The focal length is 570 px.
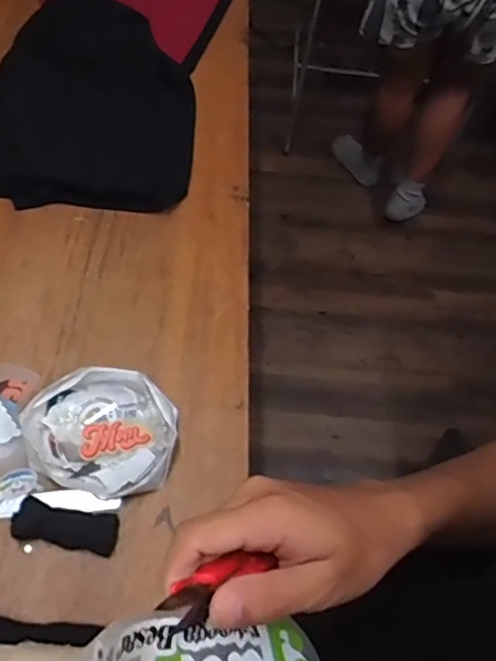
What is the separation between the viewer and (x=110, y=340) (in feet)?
2.83

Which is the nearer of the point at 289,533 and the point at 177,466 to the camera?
the point at 289,533

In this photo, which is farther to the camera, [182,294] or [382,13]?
[382,13]

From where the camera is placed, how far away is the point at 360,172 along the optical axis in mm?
2150

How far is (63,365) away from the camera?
0.84m

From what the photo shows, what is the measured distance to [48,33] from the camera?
977 millimetres

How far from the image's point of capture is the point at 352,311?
74.85 inches

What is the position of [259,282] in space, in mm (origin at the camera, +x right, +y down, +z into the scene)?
(34, -158, 1835)

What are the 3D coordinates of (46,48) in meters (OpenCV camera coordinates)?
(-0.370, -0.517, 0.973)

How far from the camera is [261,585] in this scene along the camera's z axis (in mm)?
275

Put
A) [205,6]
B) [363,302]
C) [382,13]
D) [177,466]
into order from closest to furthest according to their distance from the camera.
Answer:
[177,466]
[205,6]
[382,13]
[363,302]

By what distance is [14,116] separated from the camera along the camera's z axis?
0.93 metres

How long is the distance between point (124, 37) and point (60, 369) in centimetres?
66.8

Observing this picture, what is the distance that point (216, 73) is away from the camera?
3.679ft

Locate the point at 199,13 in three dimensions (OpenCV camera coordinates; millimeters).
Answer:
(-118, -774, 1310)

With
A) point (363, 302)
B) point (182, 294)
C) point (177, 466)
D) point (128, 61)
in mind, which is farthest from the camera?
point (363, 302)

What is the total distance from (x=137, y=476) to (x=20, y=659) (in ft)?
0.84

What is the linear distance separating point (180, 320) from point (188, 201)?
24.1cm

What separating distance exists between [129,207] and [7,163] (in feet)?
0.74

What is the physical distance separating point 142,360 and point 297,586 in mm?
606

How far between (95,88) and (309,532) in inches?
37.50

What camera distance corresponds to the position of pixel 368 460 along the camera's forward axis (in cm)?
167.4

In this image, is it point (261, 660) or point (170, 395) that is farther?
point (170, 395)
